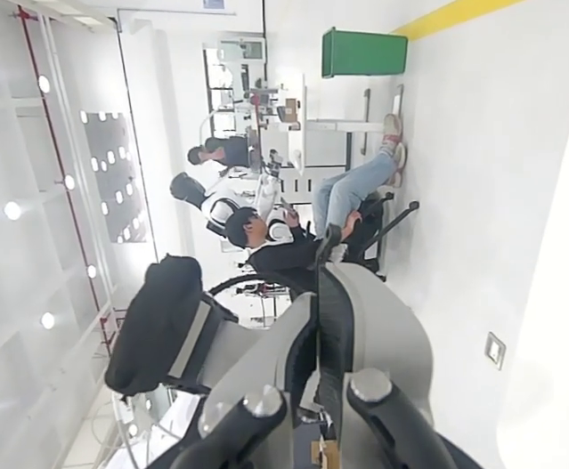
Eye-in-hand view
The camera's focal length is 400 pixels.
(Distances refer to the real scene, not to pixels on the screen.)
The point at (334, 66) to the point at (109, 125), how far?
630.9 cm.
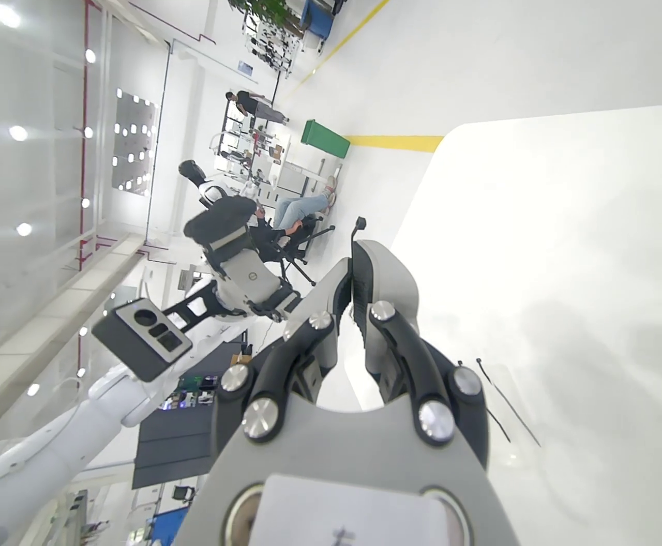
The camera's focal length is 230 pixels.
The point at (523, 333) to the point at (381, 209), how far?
157.0 cm.
